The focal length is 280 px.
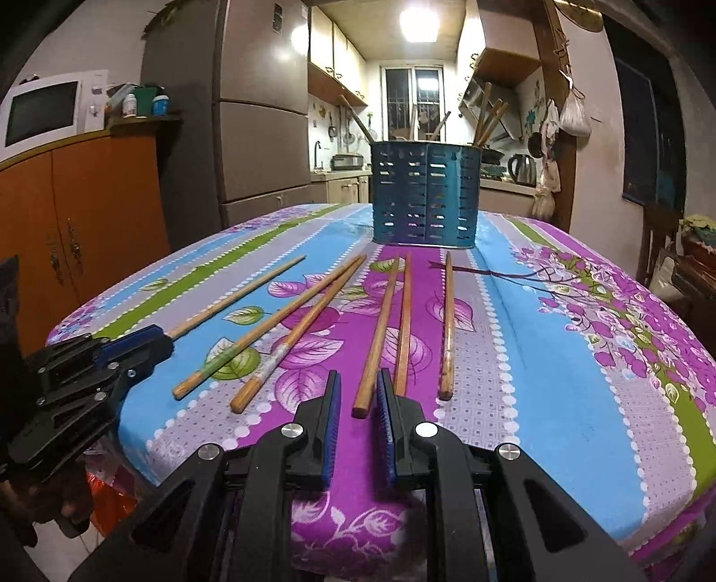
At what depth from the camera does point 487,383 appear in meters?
0.132

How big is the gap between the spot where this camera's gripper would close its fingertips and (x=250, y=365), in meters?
0.069

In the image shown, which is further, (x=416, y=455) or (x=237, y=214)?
(x=237, y=214)

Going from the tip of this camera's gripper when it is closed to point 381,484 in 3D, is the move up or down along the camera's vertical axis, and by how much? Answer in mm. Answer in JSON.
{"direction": "down", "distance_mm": 31}

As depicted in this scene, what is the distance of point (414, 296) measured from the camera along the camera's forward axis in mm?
226

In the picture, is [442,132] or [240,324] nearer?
[240,324]

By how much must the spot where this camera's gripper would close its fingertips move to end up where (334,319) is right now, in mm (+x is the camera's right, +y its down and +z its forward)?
(-17, -26, 69)

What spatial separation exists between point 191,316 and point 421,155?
0.311 metres

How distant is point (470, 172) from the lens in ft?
0.997

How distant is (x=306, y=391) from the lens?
0.445ft

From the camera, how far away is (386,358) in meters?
0.157

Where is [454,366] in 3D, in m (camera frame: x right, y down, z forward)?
(0.056, 0.035, 0.147)

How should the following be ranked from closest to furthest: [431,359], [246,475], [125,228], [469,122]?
1. [246,475]
2. [431,359]
3. [125,228]
4. [469,122]

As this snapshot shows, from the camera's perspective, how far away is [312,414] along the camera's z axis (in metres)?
0.089

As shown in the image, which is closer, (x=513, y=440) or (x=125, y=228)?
(x=513, y=440)

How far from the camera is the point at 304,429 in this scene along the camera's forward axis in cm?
7.7

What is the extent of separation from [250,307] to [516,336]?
207mm

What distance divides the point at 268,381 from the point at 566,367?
0.594 ft

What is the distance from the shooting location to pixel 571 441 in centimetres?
8.8

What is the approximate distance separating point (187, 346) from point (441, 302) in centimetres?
19.7

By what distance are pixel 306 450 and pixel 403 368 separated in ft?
0.267

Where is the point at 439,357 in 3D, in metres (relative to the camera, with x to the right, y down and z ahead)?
(0.049, 0.030, 0.155)

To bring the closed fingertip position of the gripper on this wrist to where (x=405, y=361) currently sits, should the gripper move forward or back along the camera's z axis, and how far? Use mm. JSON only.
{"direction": "forward", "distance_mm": 19}

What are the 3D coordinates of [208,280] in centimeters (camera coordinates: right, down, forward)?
(-16.7, -2.8, 28.0)

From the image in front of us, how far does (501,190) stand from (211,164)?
144.6 centimetres

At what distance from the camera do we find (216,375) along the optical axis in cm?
14.5

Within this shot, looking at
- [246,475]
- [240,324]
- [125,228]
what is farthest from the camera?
[125,228]
